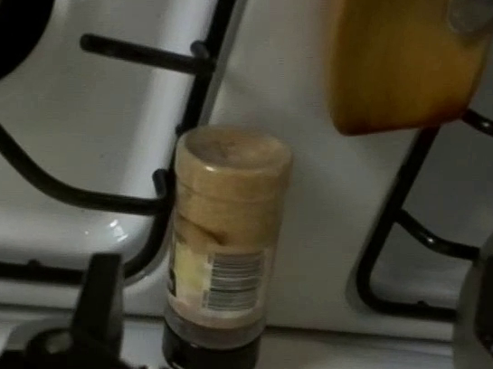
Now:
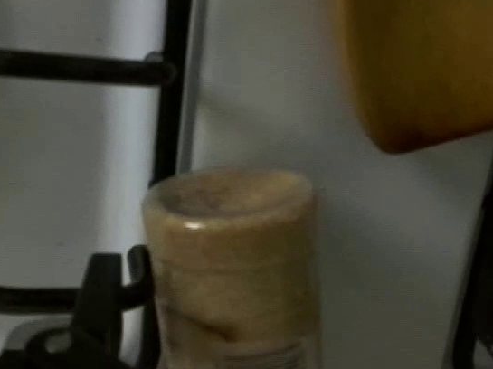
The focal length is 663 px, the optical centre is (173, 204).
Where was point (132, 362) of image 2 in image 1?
[142, 245]
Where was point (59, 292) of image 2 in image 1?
[116, 197]
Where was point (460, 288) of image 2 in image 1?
[372, 226]
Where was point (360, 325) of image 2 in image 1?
[300, 242]
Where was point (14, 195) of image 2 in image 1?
[77, 117]
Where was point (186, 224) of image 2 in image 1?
[206, 167]
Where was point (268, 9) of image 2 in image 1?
[282, 24]
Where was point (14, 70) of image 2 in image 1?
[118, 53]
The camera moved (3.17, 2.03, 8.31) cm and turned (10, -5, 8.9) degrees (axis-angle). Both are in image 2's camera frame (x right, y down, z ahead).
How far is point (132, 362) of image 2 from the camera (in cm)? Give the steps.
Match in image 1: (142, 245)
Lens distortion: small
Corrected for the turn = (142, 245) rotated by (-10, 5, -8.9) degrees = (216, 363)
Parallax in x = 216 - 132 = 84 px
Pixels from centre = 216 - 173 = 43 px
Depth = (focal length * move right - pixels from centre * move ahead) / parallax = (663 * 3.17 - 43 * 8.31) / 84 = (2101.71 - 357.33) / 84 = 1744.38 / 84 = 20.8 cm
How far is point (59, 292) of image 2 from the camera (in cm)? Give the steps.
Match in image 1: (116, 197)
Lens distortion: small
Corrected for the turn = (116, 197) rotated by (-10, 5, -8.9) degrees = (182, 318)
Parallax in x = 182 - 59 = 123 px
Pixels from centre = 182 - 173 = 9 px
Depth = (focal length * move right - pixels from centre * move ahead) / parallax = (663 * 3.17 - 9 * 8.31) / 123 = (2101.71 - 74.79) / 123 = 2026.92 / 123 = 16.5 cm
